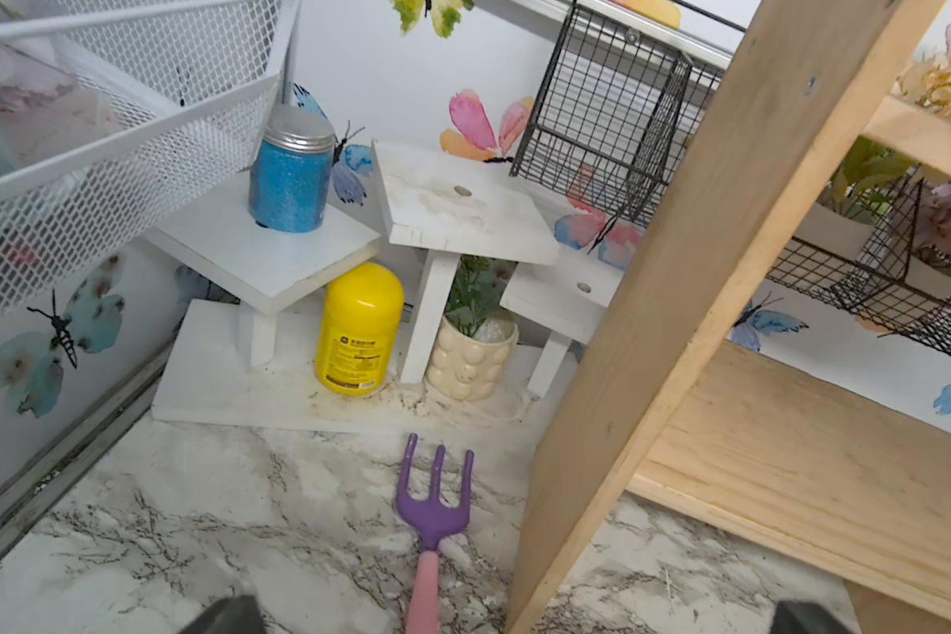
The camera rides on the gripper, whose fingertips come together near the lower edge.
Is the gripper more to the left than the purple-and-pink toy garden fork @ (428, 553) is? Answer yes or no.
no
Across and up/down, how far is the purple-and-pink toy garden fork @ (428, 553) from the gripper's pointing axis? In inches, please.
It's 2.8in left and 11.1in down.
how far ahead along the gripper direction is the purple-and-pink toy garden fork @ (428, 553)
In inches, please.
10.3in along the approach axis.
